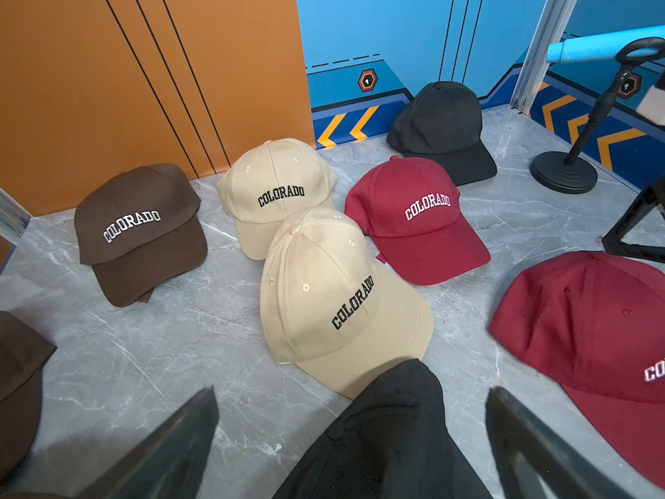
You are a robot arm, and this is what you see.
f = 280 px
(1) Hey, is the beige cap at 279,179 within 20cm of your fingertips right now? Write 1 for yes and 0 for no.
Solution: 0
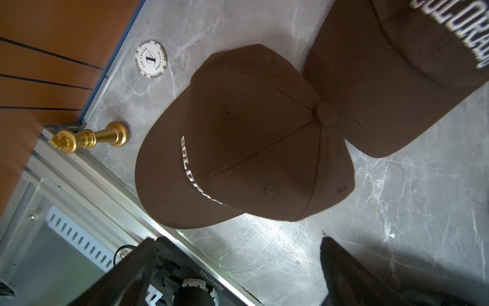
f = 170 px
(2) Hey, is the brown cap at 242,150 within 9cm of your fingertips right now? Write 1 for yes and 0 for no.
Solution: 1
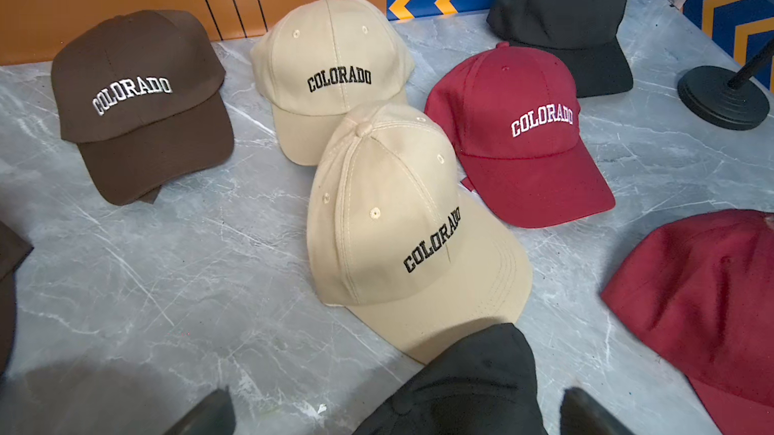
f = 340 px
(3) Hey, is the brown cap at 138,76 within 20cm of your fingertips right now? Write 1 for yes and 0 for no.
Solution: 0
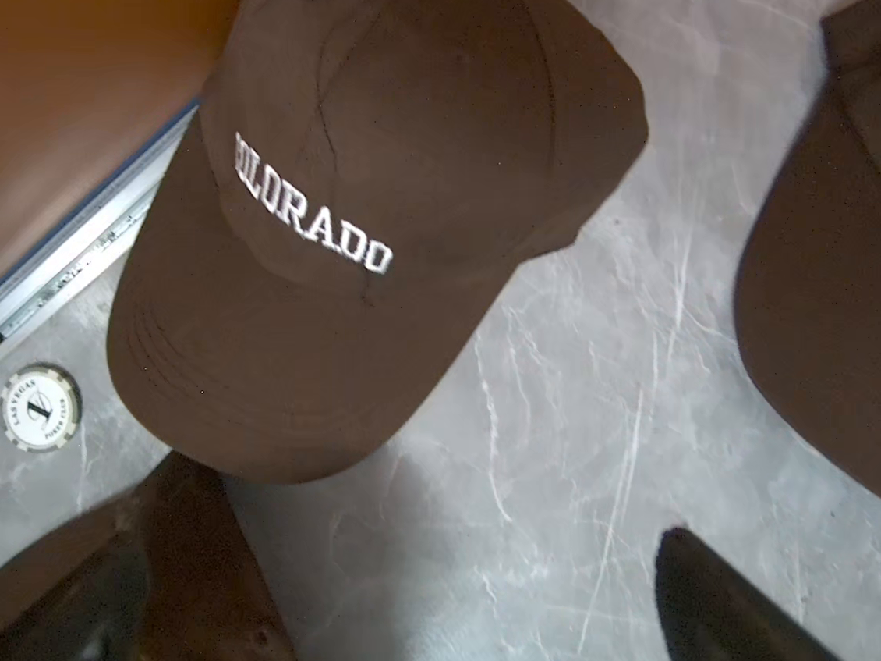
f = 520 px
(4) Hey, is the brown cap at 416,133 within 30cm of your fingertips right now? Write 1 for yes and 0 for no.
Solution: 1
